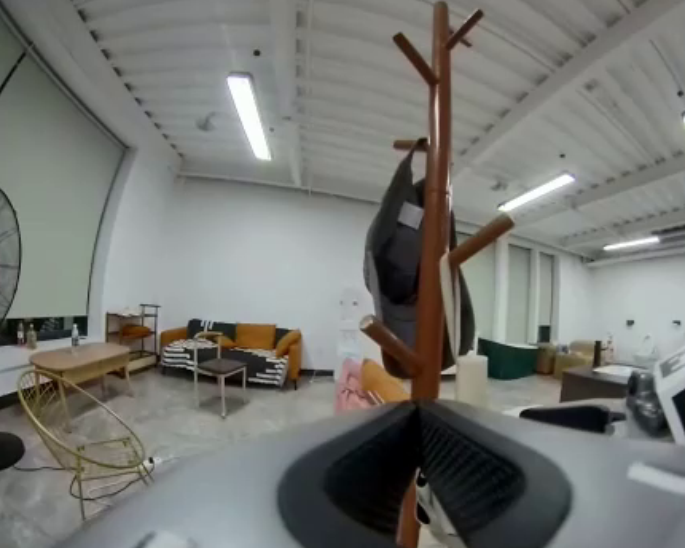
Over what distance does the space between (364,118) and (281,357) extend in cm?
264.5

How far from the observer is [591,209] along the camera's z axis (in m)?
2.295

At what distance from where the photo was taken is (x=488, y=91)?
140.5 cm

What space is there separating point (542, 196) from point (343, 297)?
3.227m

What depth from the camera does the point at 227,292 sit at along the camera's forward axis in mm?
3244

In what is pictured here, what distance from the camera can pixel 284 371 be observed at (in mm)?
2584

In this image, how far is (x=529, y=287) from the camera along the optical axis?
3.543m

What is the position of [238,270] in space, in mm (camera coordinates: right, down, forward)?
(-1423, -59, 3289)

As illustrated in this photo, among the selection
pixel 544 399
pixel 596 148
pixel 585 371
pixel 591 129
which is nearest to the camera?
pixel 585 371

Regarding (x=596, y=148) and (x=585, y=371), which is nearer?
(x=585, y=371)

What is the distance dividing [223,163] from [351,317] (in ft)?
9.287

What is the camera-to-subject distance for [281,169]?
131.25 inches

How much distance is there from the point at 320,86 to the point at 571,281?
533.6cm

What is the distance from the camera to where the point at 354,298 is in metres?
3.190

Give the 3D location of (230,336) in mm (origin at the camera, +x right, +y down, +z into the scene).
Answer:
(-1461, 781, 3026)

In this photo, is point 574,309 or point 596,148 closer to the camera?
point 596,148

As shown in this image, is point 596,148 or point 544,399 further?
point 544,399

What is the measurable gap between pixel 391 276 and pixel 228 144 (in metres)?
3.375

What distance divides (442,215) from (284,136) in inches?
103.51

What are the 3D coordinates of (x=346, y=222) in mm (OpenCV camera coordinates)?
(44, -747, 3462)

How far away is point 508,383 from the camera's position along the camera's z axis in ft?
8.738

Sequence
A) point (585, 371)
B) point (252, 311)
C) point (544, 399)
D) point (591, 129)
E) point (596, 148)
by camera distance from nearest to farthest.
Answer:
point (585, 371) < point (591, 129) < point (596, 148) < point (544, 399) < point (252, 311)

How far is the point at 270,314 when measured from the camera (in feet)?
10.634
